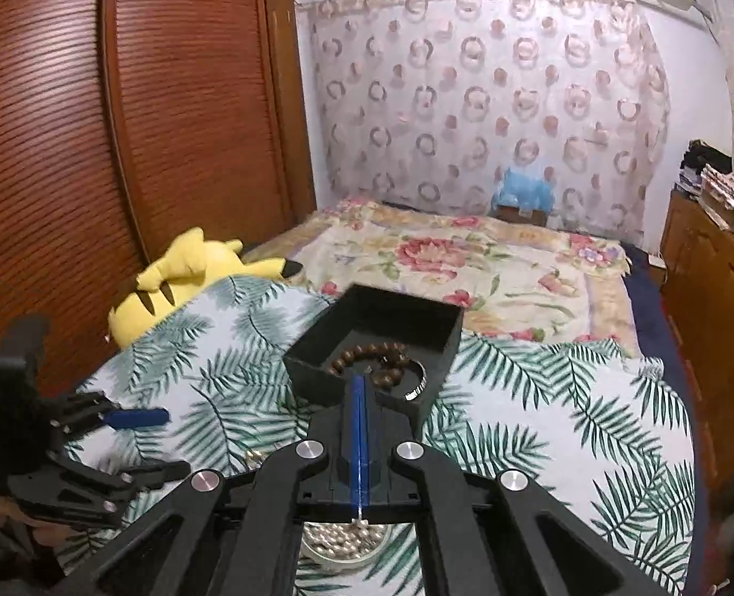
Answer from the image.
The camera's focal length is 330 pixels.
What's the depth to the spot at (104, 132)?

652 millimeters

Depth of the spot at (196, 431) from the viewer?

277 millimeters

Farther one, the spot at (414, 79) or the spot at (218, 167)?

the spot at (414, 79)

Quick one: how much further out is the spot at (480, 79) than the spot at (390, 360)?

1251 millimeters

